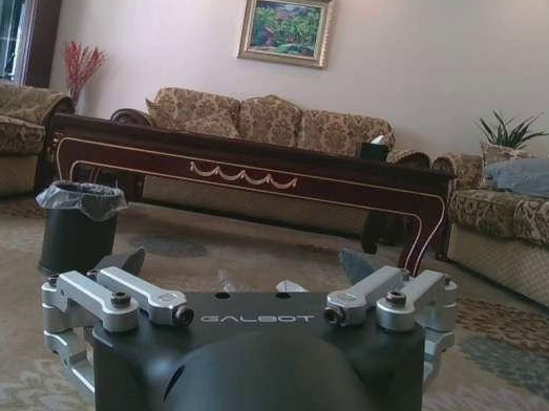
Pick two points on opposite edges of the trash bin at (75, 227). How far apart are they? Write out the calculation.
True size ≈ 20.5 cm
Edge pixels: (46, 228), (116, 227)
Size in pixels = sqrt((116 - 46)^2 + (228 - 227)^2) = 70 px
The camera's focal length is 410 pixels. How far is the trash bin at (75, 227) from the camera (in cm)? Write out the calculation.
Depth = focal length * true size / size in pixels = 410 * 20.5 / 70 = 120.1 cm
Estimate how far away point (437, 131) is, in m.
3.650
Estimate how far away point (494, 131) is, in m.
3.573
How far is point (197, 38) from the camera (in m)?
3.886
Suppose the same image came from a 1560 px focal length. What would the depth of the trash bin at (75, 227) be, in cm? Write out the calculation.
Depth = focal length * true size / size in pixels = 1560 * 20.5 / 70 = 456.9 cm
